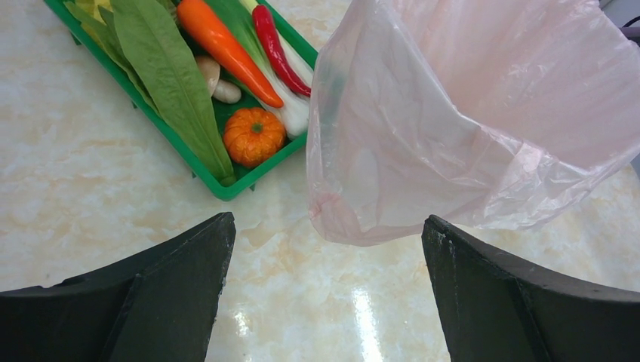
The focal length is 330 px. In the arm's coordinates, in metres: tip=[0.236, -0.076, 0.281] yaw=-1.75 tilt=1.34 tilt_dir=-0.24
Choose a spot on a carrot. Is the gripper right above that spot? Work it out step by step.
Carrot: pixel (201, 23)
Where the gripper would land: (265, 295)
Gap right in the picture ≈ -0.114 m
Gap up in the picture ≈ 0.295 m
Picture right, in the arm's axes = (cos(yaw), sin(yaw)) = (cos(-1.75), sin(-1.75)) = (-0.178, -0.984)
Picture up, in the arm's axes = (-sin(yaw), cos(yaw)) = (0.984, -0.178)
Move = gap right × picture right + gap up × picture up = -0.114 × (-0.178, -0.984) + 0.295 × (0.984, -0.178) = (0.311, 0.060) m
Target = tip + move = (0.236, -0.076) + (0.311, 0.060) = (0.547, -0.016) m
Length of the move = √(0.311² + 0.060²) = 0.317 m
Lined up (within 0.02 m)? 0.317 ≥ 0.02, so no
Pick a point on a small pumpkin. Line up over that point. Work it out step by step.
Small pumpkin: pixel (254, 136)
Where the gripper would land: (265, 295)
Gap right in the picture ≈ -0.034 m
Gap up in the picture ≈ 0.179 m
Picture right, in the arm's axes = (cos(yaw), sin(yaw)) = (cos(-1.75), sin(-1.75)) = (-0.178, -0.984)
Picture up, in the arm's axes = (-sin(yaw), cos(yaw)) = (0.984, -0.178)
Move = gap right × picture right + gap up × picture up = -0.034 × (-0.178, -0.984) + 0.179 × (0.984, -0.178) = (0.182, 0.002) m
Target = tip + move = (0.236, -0.076) + (0.182, 0.002) = (0.418, -0.074) m
Length of the move = √(0.182² + 0.002²) = 0.182 m
Lined up before moving (within 0.02 m)? 0.182 ≥ 0.02, so no
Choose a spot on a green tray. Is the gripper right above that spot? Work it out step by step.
Green tray: pixel (247, 176)
Where the gripper would land: (265, 295)
Gap right in the picture ≈ -0.037 m
Gap up in the picture ≈ 0.119 m
Picture right, in the arm's axes = (cos(yaw), sin(yaw)) = (cos(-1.75), sin(-1.75)) = (-0.178, -0.984)
Picture up, in the arm's axes = (-sin(yaw), cos(yaw)) = (0.984, -0.178)
Move = gap right × picture right + gap up × picture up = -0.037 × (-0.178, -0.984) + 0.119 × (0.984, -0.178) = (0.124, 0.015) m
Target = tip + move = (0.236, -0.076) + (0.124, 0.015) = (0.360, -0.061) m
Length of the move = √(0.124² + 0.015²) = 0.125 m
Lined up (within 0.02 m)? 0.125 ≥ 0.02, so no
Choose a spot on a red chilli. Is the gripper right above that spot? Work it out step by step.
Red chilli: pixel (263, 18)
Where the gripper would land: (265, 295)
Gap right in the picture ≈ -0.043 m
Gap up in the picture ≈ 0.335 m
Picture right, in the arm's axes = (cos(yaw), sin(yaw)) = (cos(-1.75), sin(-1.75)) = (-0.178, -0.984)
Picture up, in the arm's axes = (-sin(yaw), cos(yaw)) = (0.984, -0.178)
Move = gap right × picture right + gap up × picture up = -0.043 × (-0.178, -0.984) + 0.335 × (0.984, -0.178) = (0.337, -0.017) m
Target = tip + move = (0.236, -0.076) + (0.337, -0.017) = (0.573, -0.093) m
Length of the move = √(0.337² + (-0.017)²) = 0.337 m
Lined up (within 0.02 m)? 0.337 ≥ 0.02, so no
